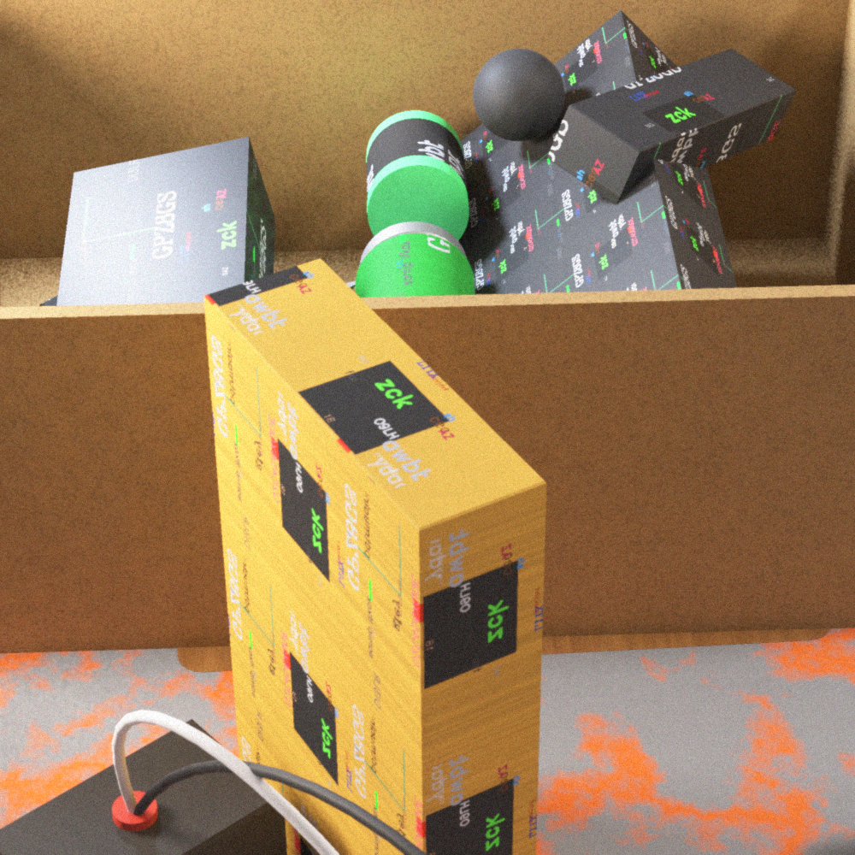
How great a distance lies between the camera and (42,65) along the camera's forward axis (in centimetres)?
153.0

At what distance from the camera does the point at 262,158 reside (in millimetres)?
1577

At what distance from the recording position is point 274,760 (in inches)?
44.98

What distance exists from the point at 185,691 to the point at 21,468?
0.152m

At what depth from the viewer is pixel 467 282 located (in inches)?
53.22

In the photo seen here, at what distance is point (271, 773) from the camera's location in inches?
36.22

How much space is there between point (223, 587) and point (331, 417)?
0.350m

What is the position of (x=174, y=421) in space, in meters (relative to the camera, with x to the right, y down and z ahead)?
(-0.128, -0.003, 1.218)

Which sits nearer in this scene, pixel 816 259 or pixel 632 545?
pixel 632 545

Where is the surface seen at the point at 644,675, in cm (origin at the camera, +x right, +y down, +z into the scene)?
(11.6, 13.3, 129.1)

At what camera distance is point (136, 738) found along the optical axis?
125.5cm

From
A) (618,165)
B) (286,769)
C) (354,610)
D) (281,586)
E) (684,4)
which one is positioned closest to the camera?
(354,610)

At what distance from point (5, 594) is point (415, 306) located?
28.4 cm

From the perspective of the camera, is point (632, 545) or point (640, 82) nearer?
point (632, 545)

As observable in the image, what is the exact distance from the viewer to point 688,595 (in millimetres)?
1301

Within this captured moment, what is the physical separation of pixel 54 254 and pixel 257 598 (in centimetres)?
58.7

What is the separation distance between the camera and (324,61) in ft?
5.038

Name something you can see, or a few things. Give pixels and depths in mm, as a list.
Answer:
- bottle (416, 173): 1413 mm
